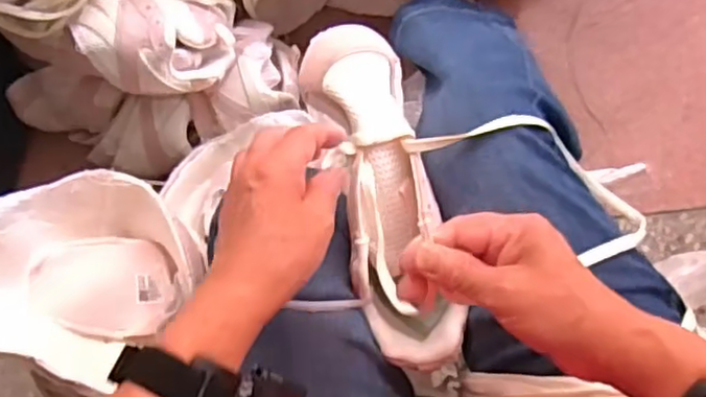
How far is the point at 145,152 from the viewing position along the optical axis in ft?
2.64

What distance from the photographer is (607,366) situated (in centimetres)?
33.9

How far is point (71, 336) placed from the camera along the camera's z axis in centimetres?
54.5

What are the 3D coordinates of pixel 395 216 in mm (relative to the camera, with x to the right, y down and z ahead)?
(28, 12, 473)

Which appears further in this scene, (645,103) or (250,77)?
(645,103)

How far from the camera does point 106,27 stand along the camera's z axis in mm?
663

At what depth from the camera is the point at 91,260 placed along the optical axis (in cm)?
56.0

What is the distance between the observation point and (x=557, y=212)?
45.7 cm

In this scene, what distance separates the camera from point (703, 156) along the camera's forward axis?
0.84 m

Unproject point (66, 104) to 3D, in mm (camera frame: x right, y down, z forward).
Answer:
(-336, -109, 826)

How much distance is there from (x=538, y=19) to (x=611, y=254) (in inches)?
20.28

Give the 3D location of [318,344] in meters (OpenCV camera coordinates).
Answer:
(-0.022, 0.093, 0.451)

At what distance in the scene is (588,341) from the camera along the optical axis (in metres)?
0.34

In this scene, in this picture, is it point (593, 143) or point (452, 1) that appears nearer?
point (452, 1)

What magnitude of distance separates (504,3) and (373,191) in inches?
20.54

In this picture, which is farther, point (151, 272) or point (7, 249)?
point (151, 272)

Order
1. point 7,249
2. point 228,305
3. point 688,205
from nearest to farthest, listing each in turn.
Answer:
1. point 228,305
2. point 7,249
3. point 688,205

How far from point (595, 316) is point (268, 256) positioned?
164mm

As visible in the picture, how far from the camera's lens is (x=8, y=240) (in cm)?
51.9

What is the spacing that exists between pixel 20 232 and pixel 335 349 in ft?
0.84

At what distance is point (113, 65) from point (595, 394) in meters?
0.52

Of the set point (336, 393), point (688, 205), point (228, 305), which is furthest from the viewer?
point (688, 205)

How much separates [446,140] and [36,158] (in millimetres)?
706
